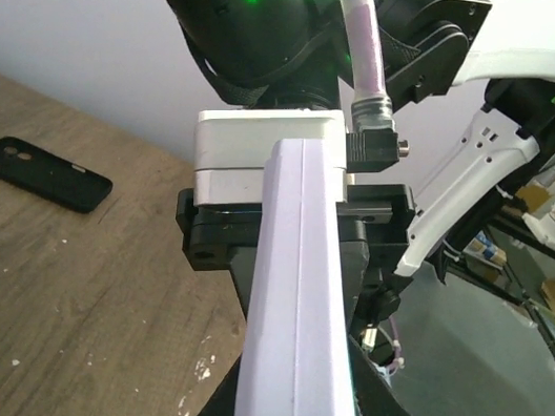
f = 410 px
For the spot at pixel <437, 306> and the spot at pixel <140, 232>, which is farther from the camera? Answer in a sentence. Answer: The spot at pixel <437, 306> sits farther back.
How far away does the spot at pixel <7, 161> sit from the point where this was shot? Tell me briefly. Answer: 537 mm or so.
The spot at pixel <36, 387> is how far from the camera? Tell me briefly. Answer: 352 mm from the camera.
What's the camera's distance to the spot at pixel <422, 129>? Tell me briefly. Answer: Maybe 717 mm.
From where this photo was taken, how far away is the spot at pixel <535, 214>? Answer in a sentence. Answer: I'd say 1363 mm.
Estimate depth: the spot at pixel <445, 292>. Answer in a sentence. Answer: I'd estimate 779 mm.
